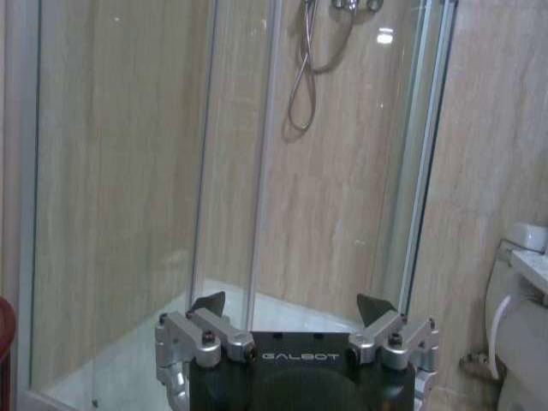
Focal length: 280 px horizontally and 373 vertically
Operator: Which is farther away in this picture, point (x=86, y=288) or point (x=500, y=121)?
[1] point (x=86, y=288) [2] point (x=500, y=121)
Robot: [2]
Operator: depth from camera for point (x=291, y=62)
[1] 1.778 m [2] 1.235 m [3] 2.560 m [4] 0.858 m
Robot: [2]
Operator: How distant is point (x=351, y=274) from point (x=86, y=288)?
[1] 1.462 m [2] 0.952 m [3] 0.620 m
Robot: [2]
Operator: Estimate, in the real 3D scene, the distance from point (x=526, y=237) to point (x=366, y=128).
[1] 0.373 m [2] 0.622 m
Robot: [2]
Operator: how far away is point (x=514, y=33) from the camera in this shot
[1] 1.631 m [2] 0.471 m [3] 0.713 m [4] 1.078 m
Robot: [4]
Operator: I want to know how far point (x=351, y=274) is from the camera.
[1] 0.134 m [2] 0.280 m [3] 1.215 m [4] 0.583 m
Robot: [3]
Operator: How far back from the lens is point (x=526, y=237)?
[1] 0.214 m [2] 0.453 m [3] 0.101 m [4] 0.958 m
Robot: [4]
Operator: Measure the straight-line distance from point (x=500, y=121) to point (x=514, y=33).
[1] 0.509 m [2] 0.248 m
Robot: [2]
